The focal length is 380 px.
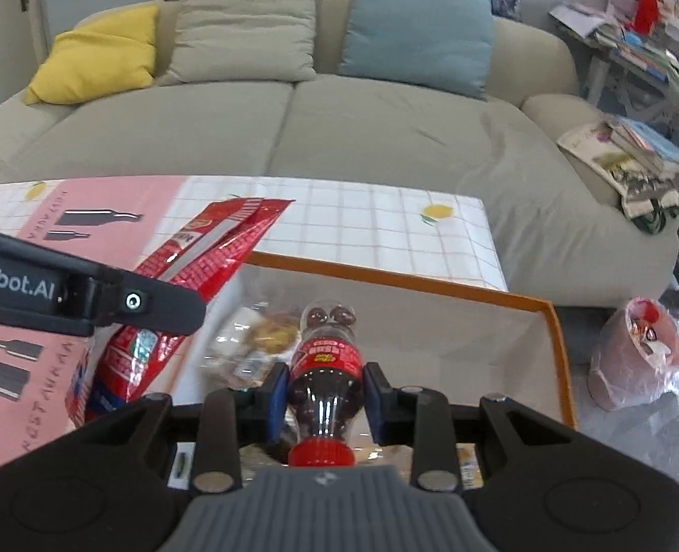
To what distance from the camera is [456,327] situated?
1.129ft

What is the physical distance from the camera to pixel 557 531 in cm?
4.0

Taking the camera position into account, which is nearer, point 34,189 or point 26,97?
point 34,189

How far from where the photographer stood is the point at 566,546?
36 millimetres

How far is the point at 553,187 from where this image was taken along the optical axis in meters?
0.683

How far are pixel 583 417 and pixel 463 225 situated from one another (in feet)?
2.052

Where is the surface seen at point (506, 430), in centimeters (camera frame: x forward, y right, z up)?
(7.1, 3.6, -3.3)

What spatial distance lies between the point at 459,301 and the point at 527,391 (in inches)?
4.24

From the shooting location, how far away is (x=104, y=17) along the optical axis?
903mm

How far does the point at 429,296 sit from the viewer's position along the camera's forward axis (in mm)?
322

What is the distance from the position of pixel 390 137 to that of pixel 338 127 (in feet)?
0.353

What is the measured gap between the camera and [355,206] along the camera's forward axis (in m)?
0.563

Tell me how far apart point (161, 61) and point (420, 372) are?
1.156 metres

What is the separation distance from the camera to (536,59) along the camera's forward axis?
1006 mm

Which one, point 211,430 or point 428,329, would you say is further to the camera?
point 428,329

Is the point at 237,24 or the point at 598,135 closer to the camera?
the point at 598,135

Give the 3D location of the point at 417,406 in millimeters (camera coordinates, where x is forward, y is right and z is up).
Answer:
(87, 19, -31)

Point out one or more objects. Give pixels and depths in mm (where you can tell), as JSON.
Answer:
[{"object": "small cola bottle", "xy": [328, 371], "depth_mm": 122}, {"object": "beige sofa", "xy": [282, 126], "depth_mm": 772}, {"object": "red snack packet", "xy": [211, 254]}, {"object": "table", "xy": [359, 213], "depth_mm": 553}]
